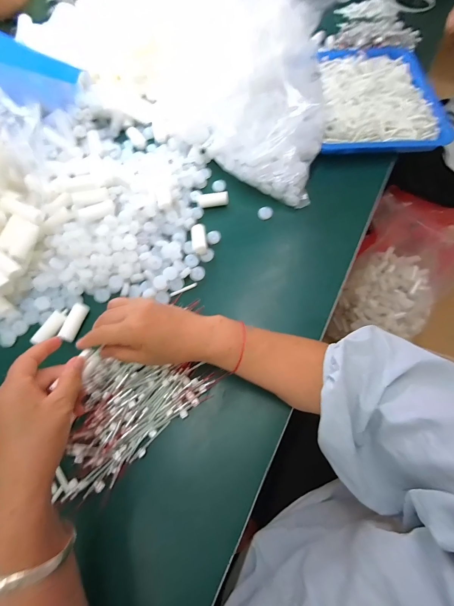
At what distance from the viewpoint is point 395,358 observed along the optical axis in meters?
0.30

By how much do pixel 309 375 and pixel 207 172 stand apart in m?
0.40

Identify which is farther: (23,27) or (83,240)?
(23,27)

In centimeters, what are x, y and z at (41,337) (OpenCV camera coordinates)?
(-24.6, 4.5, 37.4)

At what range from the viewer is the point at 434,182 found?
0.77 m

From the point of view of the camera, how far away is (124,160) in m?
0.53

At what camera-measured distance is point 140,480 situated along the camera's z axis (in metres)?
0.31

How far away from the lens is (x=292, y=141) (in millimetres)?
466

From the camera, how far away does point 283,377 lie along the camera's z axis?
0.32 metres

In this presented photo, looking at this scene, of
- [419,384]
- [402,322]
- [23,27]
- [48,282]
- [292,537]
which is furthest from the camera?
[402,322]

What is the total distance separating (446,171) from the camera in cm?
72.6

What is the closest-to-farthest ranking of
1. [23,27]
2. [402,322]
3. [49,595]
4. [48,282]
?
[49,595]
[48,282]
[23,27]
[402,322]

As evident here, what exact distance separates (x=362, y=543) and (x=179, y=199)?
1.618 ft

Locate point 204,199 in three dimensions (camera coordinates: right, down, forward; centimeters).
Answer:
(-3.7, -17.5, 47.8)

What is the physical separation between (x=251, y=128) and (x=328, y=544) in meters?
0.58

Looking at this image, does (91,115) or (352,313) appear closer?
(91,115)

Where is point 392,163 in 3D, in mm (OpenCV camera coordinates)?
(304, -256, 518)

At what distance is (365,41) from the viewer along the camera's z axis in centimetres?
66.4

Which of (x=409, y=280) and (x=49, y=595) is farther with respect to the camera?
(x=409, y=280)

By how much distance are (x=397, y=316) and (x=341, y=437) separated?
0.68 m

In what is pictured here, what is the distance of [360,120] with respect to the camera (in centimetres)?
50.5

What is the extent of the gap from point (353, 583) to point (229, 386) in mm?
203

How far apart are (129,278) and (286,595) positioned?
407 millimetres
